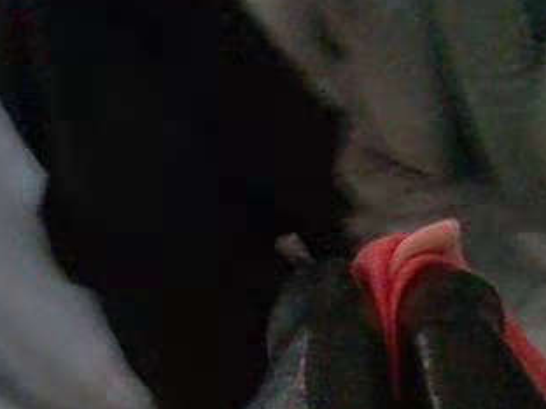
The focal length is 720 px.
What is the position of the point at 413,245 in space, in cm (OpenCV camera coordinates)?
(1.8, 0.5, 9.0)

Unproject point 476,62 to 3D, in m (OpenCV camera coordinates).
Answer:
(0.221, -0.154, 0.769)

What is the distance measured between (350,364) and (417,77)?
2.832 ft

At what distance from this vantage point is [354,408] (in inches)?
2.44

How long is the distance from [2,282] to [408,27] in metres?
0.598

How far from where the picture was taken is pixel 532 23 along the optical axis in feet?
2.023

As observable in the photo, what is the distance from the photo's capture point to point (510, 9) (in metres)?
0.630

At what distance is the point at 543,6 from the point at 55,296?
18.11 inches

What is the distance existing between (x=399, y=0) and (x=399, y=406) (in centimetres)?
81.5

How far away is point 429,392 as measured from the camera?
6.3cm

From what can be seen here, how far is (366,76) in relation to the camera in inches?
38.41

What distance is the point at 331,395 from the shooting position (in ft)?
0.205

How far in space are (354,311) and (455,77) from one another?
81.5 cm

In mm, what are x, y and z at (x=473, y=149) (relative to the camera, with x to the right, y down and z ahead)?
(268, -73, 942)

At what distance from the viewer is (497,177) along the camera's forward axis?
91.3 cm

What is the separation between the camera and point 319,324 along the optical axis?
0.072m

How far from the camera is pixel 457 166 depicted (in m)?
0.988
